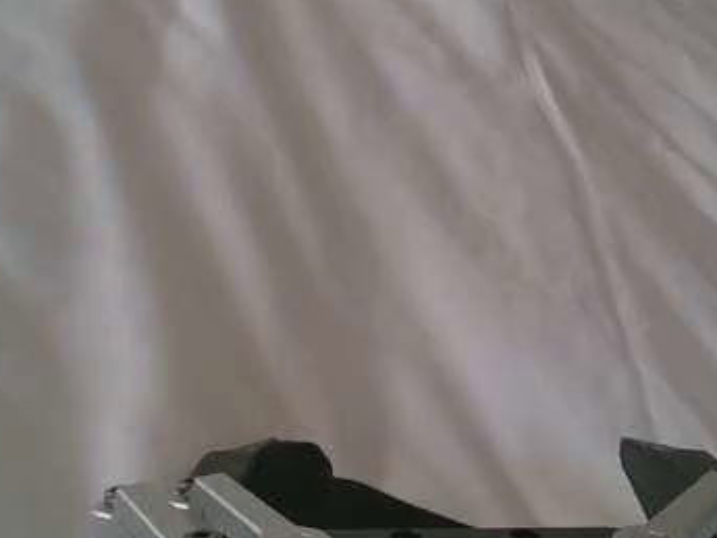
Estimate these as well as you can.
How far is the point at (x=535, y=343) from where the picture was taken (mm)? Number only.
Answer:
298
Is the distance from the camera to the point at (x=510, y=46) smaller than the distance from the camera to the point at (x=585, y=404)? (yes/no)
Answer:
no
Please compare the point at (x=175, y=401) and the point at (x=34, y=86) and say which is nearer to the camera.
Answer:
point at (x=175, y=401)
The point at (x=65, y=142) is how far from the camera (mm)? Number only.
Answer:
285
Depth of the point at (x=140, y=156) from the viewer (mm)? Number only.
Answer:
297
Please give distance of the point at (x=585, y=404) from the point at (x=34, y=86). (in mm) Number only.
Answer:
227
